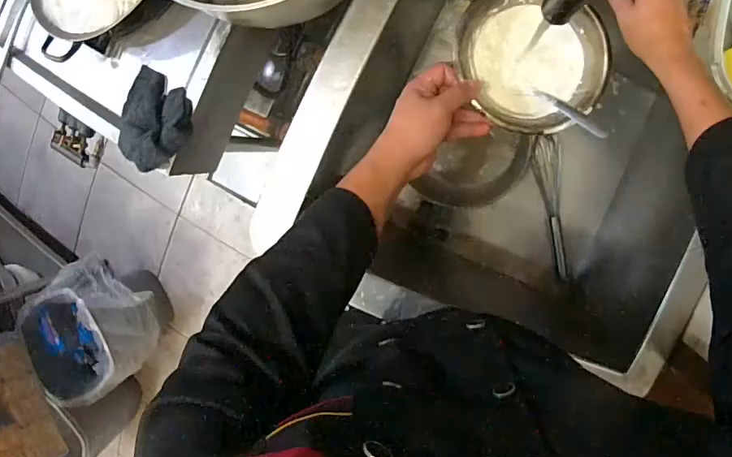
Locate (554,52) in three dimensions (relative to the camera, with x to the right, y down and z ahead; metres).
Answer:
(0.220, -0.208, 0.536)

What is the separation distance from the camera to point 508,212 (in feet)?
3.21

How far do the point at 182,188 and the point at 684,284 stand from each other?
4.942 ft

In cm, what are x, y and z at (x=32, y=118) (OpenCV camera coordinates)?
(-134.1, -36.0, 162.0)

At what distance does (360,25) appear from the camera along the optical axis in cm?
61.1

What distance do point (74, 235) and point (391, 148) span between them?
1675mm

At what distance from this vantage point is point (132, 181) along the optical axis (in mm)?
1631

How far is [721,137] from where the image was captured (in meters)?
0.35

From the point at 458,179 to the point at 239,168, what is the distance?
0.92 meters

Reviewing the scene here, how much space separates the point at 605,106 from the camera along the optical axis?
3.203ft

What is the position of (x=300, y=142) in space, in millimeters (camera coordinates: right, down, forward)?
(-88, -111, 654)

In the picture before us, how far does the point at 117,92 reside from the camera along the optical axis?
0.79m

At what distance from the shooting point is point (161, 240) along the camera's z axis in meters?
1.63

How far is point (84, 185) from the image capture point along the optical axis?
1.66m

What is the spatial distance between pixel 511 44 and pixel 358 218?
28.1 cm

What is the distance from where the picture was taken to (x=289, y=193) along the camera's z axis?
26.06 inches
